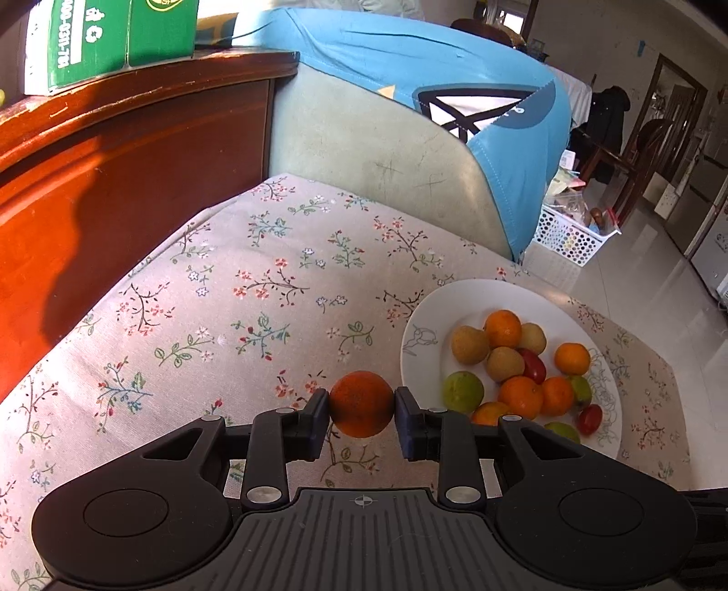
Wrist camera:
What's the front-to-back distance from point (174, 418) to point (508, 232), relative to the camera, in inches? Format: JSON

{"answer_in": 6.1}

Now find how far point (508, 232) is from point (302, 395). In inches, please. Format: JSON

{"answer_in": 10.5}

Need depth of point (266, 216) from the camera. In inches, please. Format: JSON

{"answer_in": 13.0}

Which of the two, point (481, 298) or point (302, 395), is further from the camera? Format: JSON

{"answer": "point (481, 298)"}

